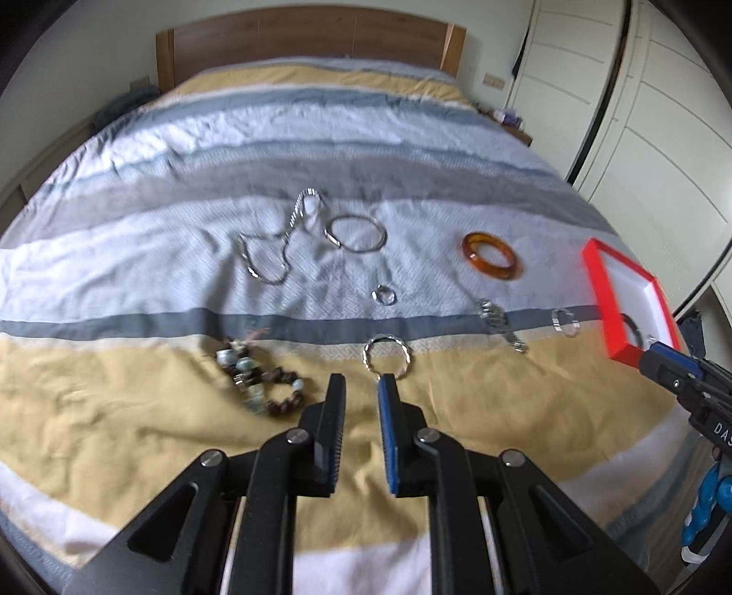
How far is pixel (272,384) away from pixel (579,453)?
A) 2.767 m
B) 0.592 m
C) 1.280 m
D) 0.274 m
D
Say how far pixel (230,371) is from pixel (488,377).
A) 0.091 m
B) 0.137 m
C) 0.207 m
C
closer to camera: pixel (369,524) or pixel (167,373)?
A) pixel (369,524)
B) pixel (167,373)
A
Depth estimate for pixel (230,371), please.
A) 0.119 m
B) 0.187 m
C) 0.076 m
B
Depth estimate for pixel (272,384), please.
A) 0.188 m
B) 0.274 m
A
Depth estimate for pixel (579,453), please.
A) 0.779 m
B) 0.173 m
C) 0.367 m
B
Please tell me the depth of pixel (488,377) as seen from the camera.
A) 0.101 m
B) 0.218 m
B
